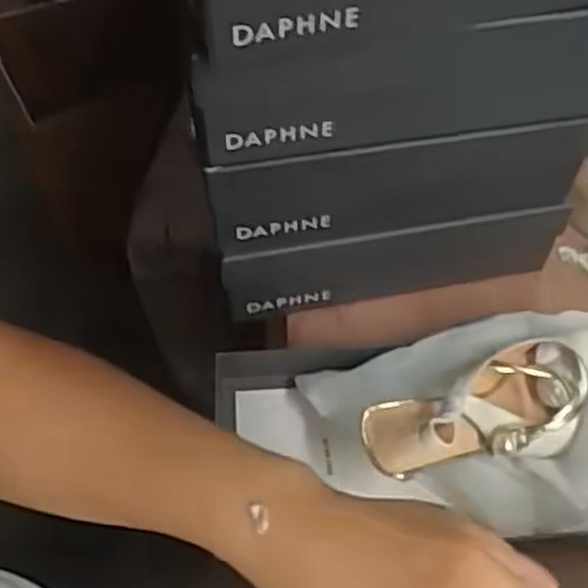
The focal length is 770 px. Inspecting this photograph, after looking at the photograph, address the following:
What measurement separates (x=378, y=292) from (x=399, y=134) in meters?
0.195

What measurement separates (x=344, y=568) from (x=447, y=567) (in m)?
0.040

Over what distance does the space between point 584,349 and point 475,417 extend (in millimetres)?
116

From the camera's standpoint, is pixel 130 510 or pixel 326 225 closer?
pixel 130 510

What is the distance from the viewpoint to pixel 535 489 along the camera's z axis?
550mm

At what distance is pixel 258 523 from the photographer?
31.5 cm

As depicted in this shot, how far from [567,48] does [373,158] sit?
15.0cm

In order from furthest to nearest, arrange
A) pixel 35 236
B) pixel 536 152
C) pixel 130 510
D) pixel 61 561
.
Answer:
pixel 35 236 > pixel 536 152 > pixel 61 561 > pixel 130 510

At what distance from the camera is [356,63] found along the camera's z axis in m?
0.459

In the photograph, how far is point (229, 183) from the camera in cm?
53.7

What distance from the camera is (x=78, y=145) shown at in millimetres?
1620

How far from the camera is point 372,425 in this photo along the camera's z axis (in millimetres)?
551

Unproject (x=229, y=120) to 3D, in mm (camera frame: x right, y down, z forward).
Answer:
(-41, -111, 484)

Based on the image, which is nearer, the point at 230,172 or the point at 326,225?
the point at 230,172

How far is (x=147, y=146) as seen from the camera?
160.0cm

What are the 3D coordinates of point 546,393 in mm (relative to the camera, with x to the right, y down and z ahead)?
(189, 74, 569)

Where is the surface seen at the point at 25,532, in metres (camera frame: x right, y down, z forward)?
(-0.177, 0.157, 0.526)

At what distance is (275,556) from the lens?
0.316 meters

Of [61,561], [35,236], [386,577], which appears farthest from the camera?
[35,236]

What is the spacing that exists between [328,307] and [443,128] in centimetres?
20.8

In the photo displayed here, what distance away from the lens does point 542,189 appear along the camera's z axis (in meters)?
0.613

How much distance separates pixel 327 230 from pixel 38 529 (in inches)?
11.57

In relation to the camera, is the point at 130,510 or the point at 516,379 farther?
the point at 516,379
